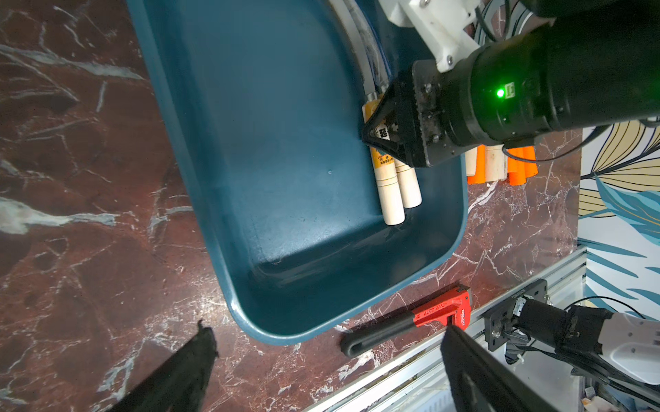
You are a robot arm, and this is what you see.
What's the camera depth reading for the spot at [207, 56]?
(1) 15.2 inches
(2) 7.4 inches

2

What's the camera depth reading for the red pipe wrench at [438, 313]?
(1) 13.0 inches
(2) 6.8 inches
(3) 25.0 inches

1

What's the camera depth reading for the spot at [459, 199]?
(1) 5.2 inches
(2) 9.7 inches

2

What's the camera depth reading for the dark teal tray at [267, 178]?
(1) 5.4 inches
(2) 8.6 inches

2

What's the camera depth reading for the spot at [358, 141]?
(1) 10.1 inches
(2) 6.2 inches
(3) 3.8 inches

1

What's the camera depth reading for the spot at [434, 328]?
(1) 13.9 inches
(2) 7.6 inches
(3) 4.2 inches
(4) 25.1 inches

1

